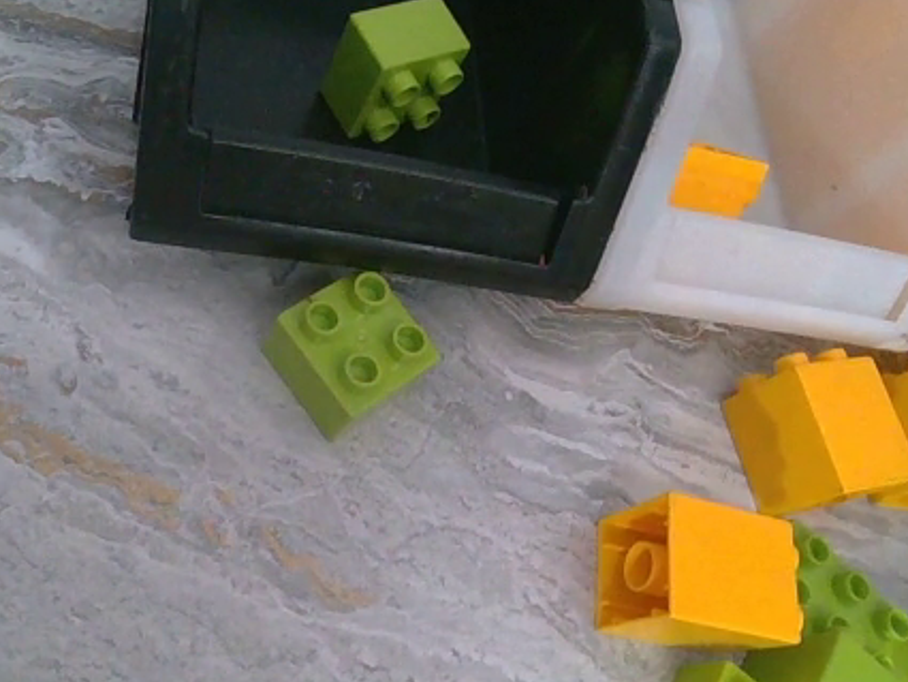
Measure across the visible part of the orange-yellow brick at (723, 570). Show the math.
Physical size ≈ 4.8 cm
Opposite edges: (600, 567), (796, 573)
Size in pixels = √((796 - 600)² + (573 - 567)²) = 196 px
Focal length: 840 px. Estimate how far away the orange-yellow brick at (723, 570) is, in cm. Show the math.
Distance = focal length · physical size / size in pixels = 840 · 4.8 / 196 = 20.6 cm
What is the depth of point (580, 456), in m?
0.242
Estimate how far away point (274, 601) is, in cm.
20.1
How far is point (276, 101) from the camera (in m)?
0.249
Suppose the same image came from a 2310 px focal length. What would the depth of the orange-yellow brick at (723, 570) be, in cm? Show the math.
Distance = focal length · physical size / size in pixels = 2310 · 4.8 / 196 = 56.6 cm
